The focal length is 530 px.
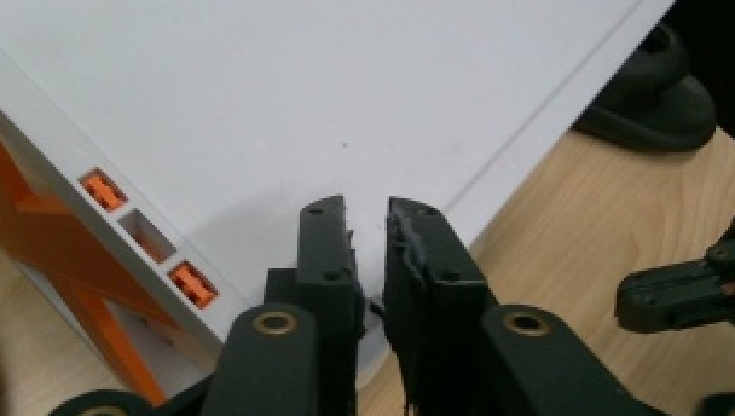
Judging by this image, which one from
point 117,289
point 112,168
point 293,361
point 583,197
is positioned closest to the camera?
point 293,361

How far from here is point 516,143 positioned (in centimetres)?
15.1

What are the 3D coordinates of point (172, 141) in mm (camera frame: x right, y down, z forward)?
(-43, -15, 113)

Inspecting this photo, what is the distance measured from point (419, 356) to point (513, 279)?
0.927 ft

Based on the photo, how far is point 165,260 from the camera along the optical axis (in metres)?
0.10

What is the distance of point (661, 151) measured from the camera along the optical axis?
0.47 meters

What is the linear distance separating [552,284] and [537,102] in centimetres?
22.2

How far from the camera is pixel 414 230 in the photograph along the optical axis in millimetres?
92

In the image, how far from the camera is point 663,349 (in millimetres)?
365

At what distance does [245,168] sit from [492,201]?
0.205 feet

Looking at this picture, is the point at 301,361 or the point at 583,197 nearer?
the point at 301,361

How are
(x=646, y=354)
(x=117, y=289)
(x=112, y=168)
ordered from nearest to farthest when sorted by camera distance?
1. (x=112, y=168)
2. (x=117, y=289)
3. (x=646, y=354)

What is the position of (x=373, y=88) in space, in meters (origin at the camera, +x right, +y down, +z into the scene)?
(0.001, -0.032, 0.144)

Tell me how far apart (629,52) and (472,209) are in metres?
0.10

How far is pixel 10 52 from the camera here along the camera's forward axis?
10.8 cm

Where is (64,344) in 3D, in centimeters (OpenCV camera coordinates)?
(-14.4, 6.5, 23.3)

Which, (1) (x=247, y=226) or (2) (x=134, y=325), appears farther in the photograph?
(2) (x=134, y=325)

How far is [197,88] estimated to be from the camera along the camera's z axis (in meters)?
0.12

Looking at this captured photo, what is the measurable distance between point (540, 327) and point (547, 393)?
14 millimetres

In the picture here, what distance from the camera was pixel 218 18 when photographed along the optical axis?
5.28 inches

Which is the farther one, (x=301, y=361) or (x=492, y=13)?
(x=492, y=13)

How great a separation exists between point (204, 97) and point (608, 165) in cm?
39.2

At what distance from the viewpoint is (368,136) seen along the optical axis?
136 millimetres
